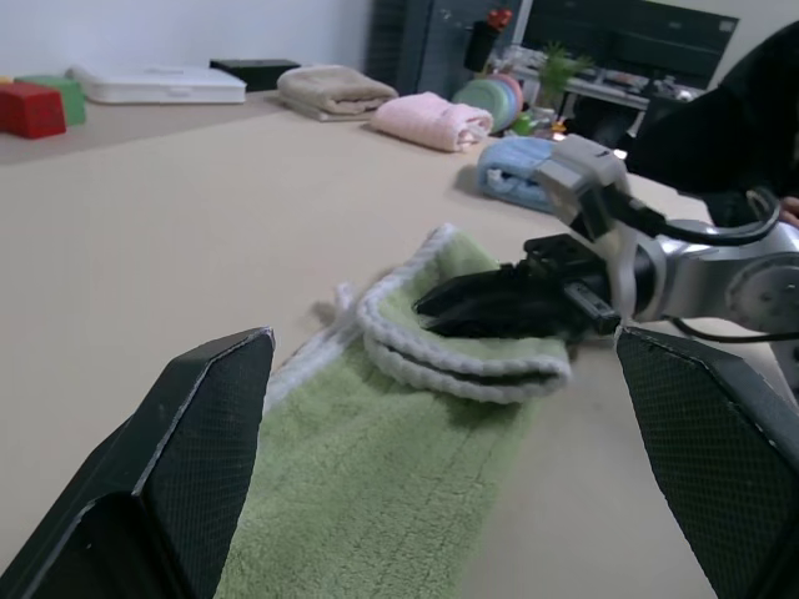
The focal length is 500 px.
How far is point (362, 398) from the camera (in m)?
0.225
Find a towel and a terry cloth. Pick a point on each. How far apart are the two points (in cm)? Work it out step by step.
Towel: at (422, 119), depth ≈ 66.9 cm
Terry cloth: at (337, 90), depth ≈ 69.9 cm
Difference across the image ≈ 13.1 cm
Depth difference = 69.9 - 66.9 = 3.0 cm
Distance = √(difference across the image² + depth difference²) = √(13.1² + 3.0²) = 13.4 cm
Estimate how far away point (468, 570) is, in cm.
16.7
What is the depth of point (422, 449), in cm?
20.6
